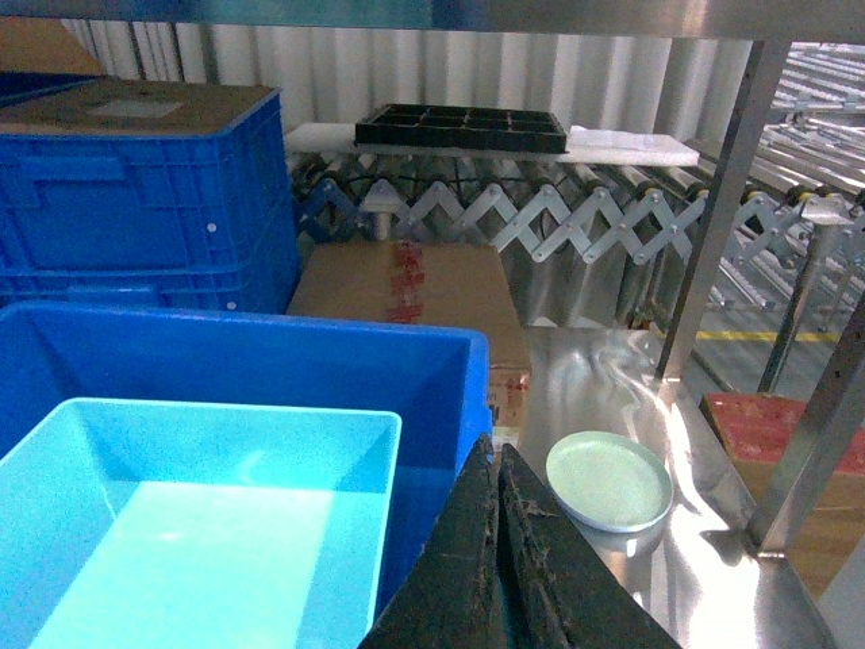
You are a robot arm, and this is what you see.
Guess how far the cardboard box at (449, 284) is from the lens. roughly 97.4 centimetres
For the plate, is its width over 8 centimetres? yes
Quick one: depth of the plate? roughly 81.6 centimetres
